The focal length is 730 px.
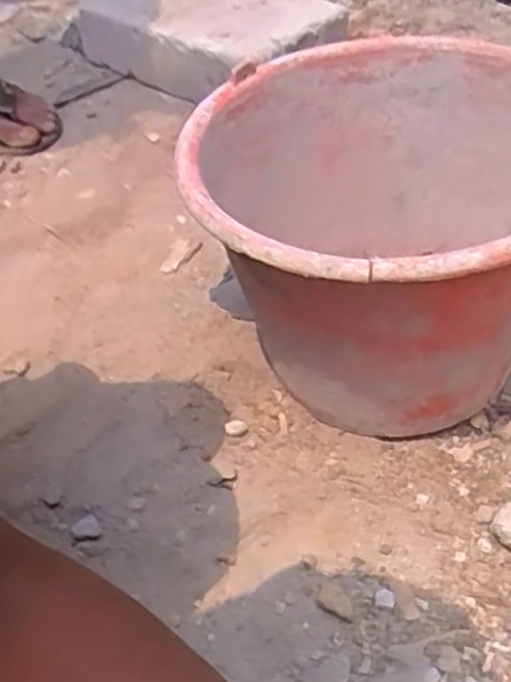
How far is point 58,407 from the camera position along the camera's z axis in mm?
605

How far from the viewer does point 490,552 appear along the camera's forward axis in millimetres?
482

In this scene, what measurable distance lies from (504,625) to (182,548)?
0.716 feet

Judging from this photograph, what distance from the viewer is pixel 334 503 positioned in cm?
52.0

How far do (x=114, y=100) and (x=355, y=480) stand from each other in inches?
25.00

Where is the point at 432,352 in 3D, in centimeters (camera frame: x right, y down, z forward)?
(10.9, 0.7, 44.8)

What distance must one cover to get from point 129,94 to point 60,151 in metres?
0.15

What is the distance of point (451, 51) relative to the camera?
1.787 ft

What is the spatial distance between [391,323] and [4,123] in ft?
1.99

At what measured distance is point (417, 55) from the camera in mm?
559

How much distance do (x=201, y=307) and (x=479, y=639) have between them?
37.4cm

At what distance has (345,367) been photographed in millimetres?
485

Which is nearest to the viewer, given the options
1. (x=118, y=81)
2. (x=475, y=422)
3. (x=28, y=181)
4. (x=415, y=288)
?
(x=415, y=288)

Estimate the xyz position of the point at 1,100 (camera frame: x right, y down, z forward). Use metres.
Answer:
(-0.283, -0.267, 0.869)

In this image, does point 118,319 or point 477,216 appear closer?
point 477,216

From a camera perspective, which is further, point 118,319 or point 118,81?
point 118,81

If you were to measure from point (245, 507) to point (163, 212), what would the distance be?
367mm

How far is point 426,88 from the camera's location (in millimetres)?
567

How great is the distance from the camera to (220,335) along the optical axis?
652mm

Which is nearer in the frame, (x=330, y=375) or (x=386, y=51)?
(x=330, y=375)

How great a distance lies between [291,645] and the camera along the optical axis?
0.45 metres

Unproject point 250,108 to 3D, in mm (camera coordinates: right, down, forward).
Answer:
(-3, -165, 544)

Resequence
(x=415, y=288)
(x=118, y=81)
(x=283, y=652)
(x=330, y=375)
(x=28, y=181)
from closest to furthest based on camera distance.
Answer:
(x=415, y=288), (x=283, y=652), (x=330, y=375), (x=28, y=181), (x=118, y=81)
